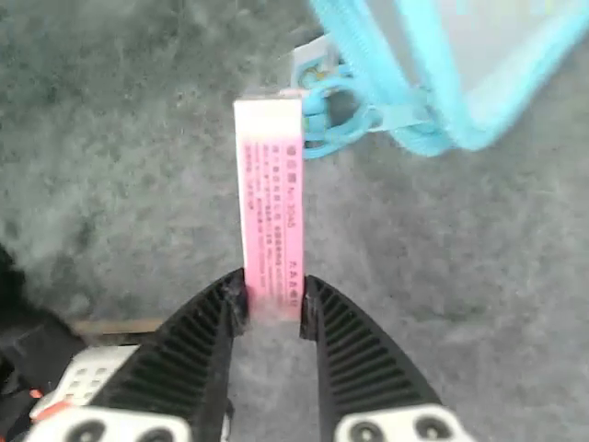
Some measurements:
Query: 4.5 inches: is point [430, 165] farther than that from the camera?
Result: yes
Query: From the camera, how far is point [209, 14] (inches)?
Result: Around 8.4 inches.
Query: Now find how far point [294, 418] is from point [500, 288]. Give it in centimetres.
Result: About 15.7 centimetres, straight-line.
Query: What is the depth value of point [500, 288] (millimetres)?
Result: It's 266 millimetres away.
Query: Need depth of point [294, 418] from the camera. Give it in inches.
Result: Around 10.7 inches.
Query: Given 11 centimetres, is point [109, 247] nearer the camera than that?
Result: no
